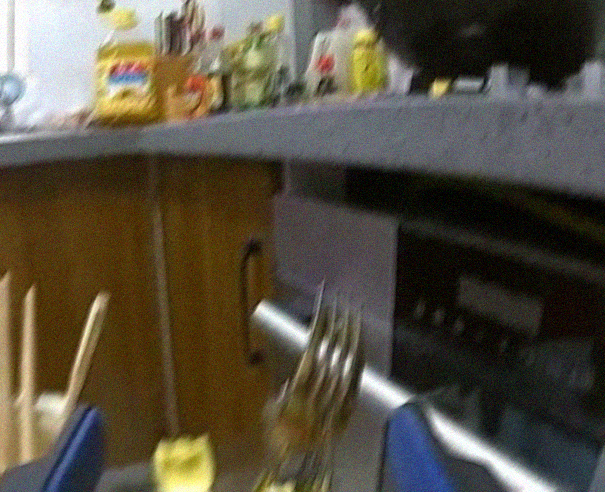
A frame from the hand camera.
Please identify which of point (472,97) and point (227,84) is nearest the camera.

point (472,97)

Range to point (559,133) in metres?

0.222 metres

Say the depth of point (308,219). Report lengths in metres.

0.491 metres

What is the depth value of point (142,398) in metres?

1.018 metres

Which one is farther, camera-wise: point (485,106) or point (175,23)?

point (175,23)

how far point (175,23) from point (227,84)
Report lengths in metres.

0.278 metres

